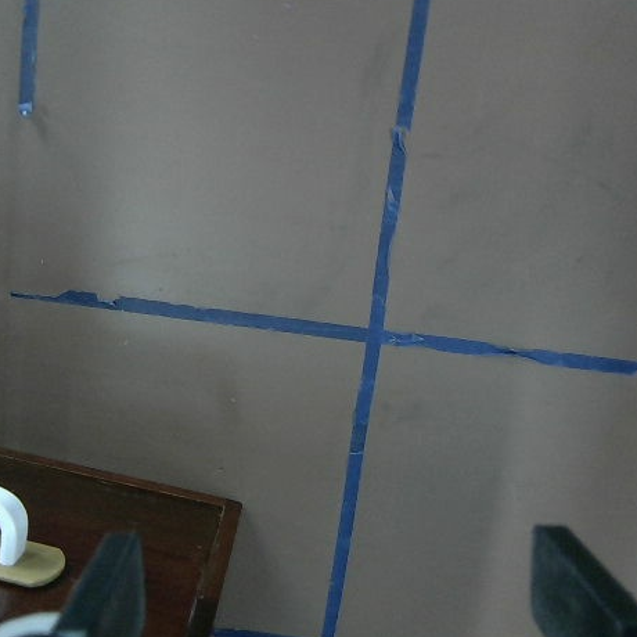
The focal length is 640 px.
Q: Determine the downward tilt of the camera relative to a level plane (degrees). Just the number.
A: 79
